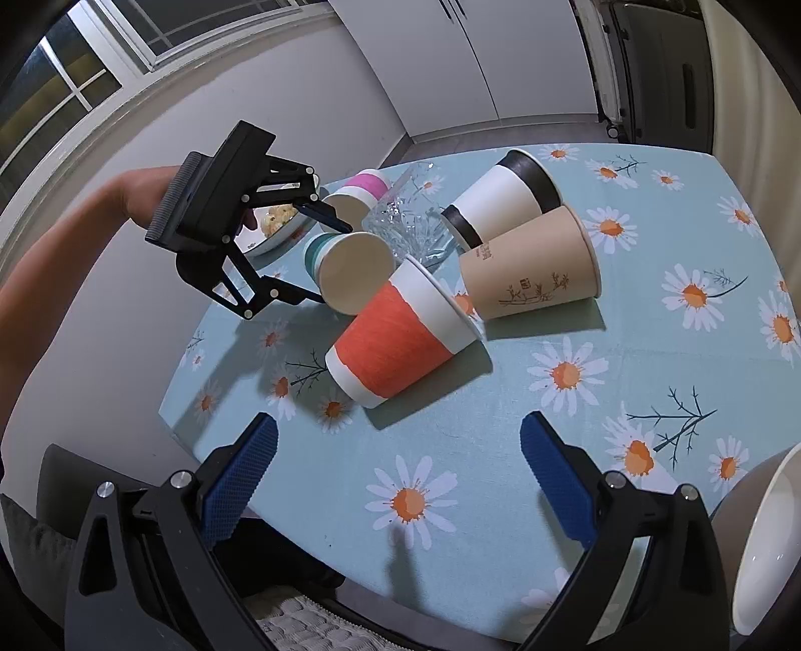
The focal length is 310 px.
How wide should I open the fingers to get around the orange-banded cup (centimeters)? Approximately 6.1 cm.
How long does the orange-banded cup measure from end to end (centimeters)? Approximately 9.0 cm.
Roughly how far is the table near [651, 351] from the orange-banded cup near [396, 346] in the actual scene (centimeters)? Approximately 17.7 cm.
